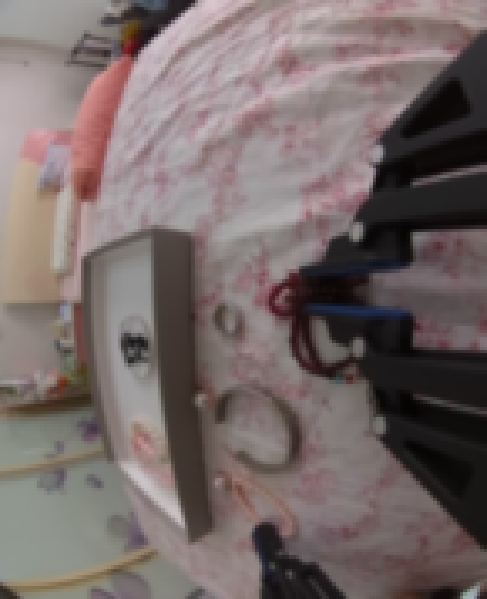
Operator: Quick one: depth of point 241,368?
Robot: The camera sees point 241,368 at a depth of 0.165 meters.
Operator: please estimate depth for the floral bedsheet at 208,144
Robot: The distance from the camera to the floral bedsheet at 208,144 is 0.175 meters.
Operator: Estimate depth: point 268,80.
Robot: Measured from the camera, point 268,80 is 0.135 meters away.
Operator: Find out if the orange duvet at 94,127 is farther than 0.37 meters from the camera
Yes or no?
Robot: yes
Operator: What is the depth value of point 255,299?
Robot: Looking through the camera, point 255,299 is about 0.155 meters away.
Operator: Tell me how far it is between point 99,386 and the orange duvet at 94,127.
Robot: The actual distance between point 99,386 and the orange duvet at 94,127 is close to 1.089 meters.
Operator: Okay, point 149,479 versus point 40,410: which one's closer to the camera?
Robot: Of point 40,410 and point 149,479, the one nearer the lens is point 149,479.
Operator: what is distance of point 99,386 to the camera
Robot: From the viewpoint of this photo, point 99,386 is 0.314 meters away.
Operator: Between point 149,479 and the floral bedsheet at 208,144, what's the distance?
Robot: Straight-line distance, point 149,479 to the floral bedsheet at 208,144: 0.422 meters.
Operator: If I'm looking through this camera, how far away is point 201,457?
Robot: From the lens, point 201,457 is about 0.198 meters away.
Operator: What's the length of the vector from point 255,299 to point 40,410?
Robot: The distance of point 255,299 from point 40,410 is about 2.342 meters.
